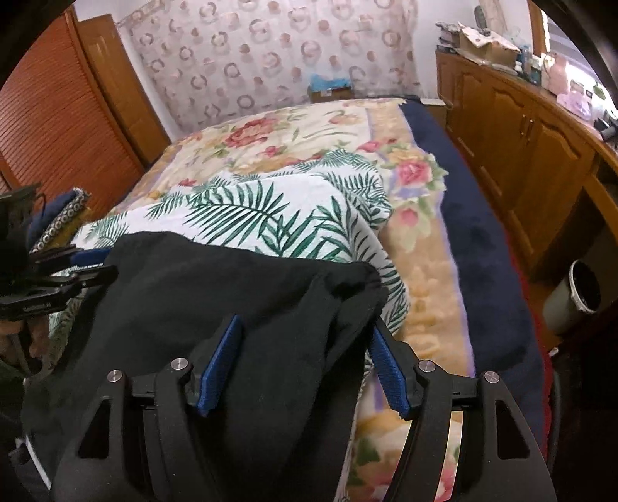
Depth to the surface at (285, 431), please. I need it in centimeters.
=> 7.1 cm
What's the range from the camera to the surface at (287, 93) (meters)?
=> 1.564 m
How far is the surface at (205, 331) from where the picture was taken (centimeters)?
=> 11.2 cm
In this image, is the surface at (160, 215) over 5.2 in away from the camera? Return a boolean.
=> True
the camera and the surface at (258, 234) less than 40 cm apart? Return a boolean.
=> True
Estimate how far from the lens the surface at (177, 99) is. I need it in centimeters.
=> 157.3 cm
